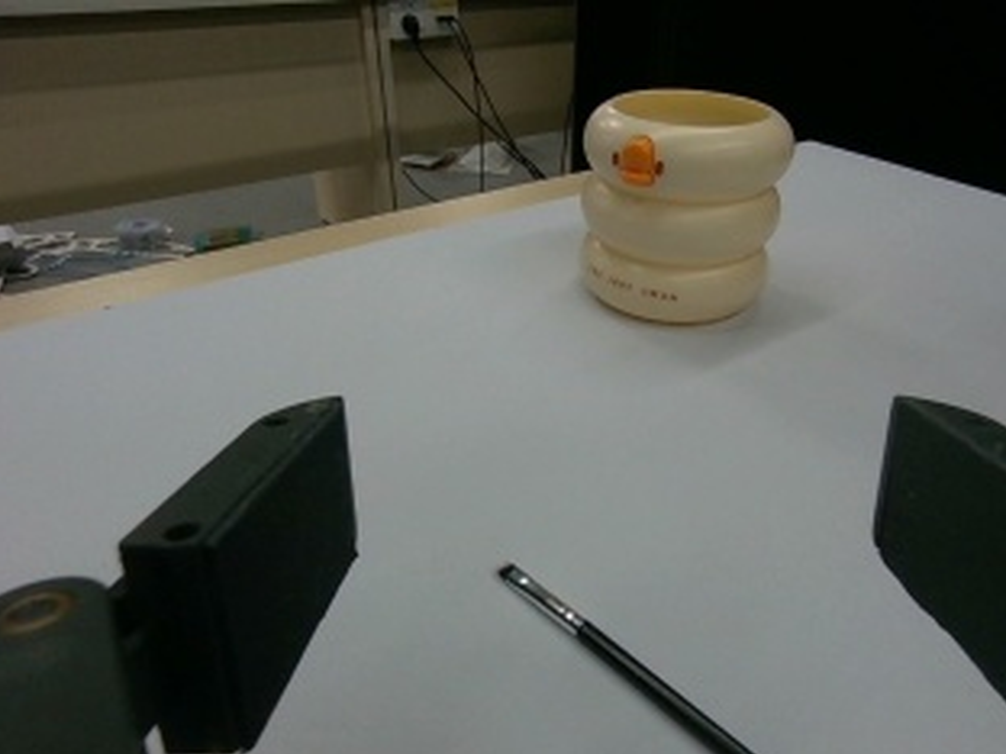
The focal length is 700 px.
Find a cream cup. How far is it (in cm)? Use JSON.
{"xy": [681, 143], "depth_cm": 30.9}
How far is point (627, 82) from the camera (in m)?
1.372
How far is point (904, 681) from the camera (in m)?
0.199
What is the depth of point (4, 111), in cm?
125.0
